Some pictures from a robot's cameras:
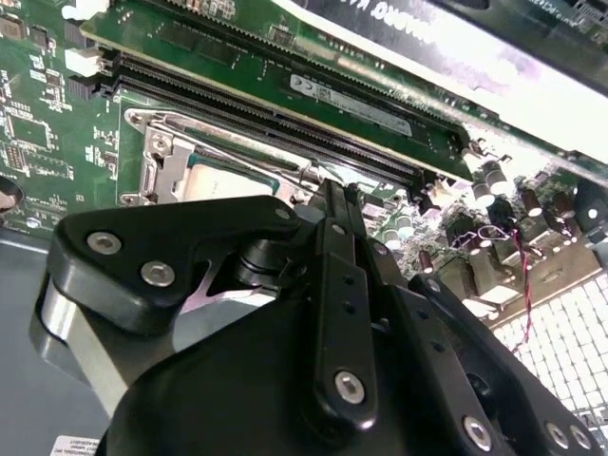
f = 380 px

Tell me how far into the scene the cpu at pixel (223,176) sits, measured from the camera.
17.2 centimeters
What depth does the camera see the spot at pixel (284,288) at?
10.9 centimeters
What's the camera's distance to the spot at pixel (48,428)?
18.2 centimeters
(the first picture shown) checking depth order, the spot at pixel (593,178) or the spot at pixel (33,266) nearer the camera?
The spot at pixel (593,178)
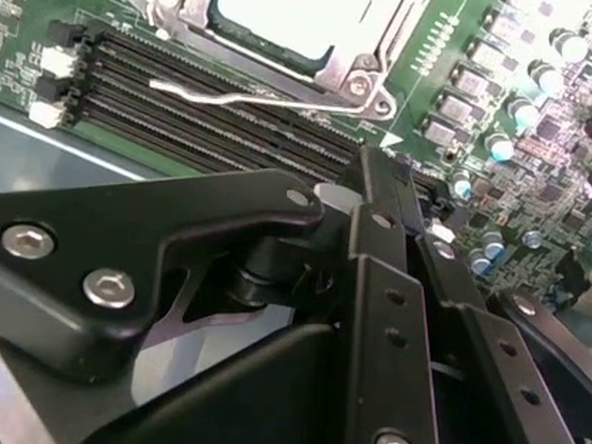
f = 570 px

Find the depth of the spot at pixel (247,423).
6.8 centimeters
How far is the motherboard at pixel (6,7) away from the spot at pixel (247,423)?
18.8 centimeters
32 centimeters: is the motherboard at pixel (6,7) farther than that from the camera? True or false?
False
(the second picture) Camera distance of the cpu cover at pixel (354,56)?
18.8 centimeters
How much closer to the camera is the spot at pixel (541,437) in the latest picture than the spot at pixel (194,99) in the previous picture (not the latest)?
7.4 centimeters
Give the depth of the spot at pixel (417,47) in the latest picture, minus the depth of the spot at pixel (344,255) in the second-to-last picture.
8.2 centimeters
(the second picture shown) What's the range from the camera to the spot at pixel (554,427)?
7.7 centimeters
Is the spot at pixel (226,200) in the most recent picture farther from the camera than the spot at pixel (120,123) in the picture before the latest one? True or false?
False
